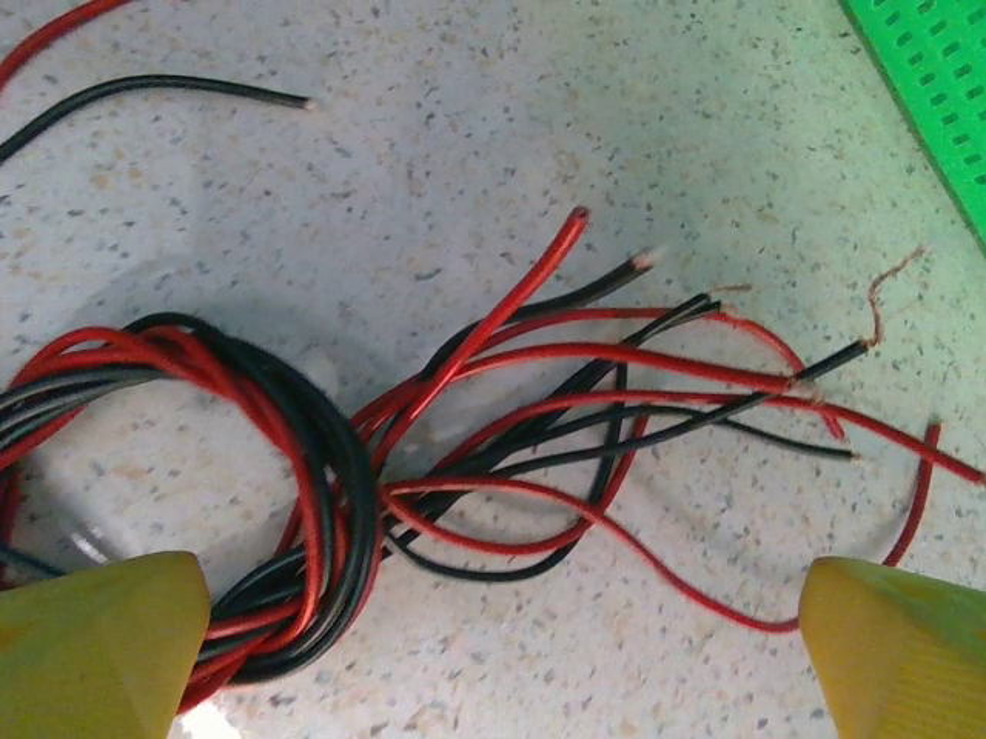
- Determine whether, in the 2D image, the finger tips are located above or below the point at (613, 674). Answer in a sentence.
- The finger tips appear above the point at (613, 674) in the 2D image.
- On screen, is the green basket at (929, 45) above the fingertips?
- Yes.
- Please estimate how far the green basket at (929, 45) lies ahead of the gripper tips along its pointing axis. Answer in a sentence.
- The forward offset of the green basket at (929, 45) from the gripper's fingertips along the gripper's axis is 14.5 centimeters.
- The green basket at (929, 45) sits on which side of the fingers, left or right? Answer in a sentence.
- Compared with the jaws, the green basket at (929, 45) is off to the right.
